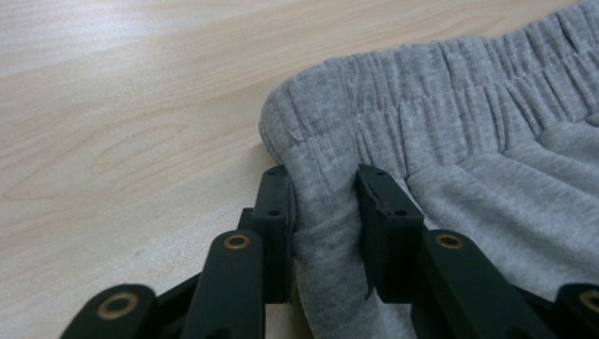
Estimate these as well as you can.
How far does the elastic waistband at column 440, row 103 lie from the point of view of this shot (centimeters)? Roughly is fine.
14
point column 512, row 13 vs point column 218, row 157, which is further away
point column 512, row 13
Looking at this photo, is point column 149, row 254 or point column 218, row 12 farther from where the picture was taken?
point column 218, row 12
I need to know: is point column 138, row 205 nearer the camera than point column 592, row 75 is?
Yes
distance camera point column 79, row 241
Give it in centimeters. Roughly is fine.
10
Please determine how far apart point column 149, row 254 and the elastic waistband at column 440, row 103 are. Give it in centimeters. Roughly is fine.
13
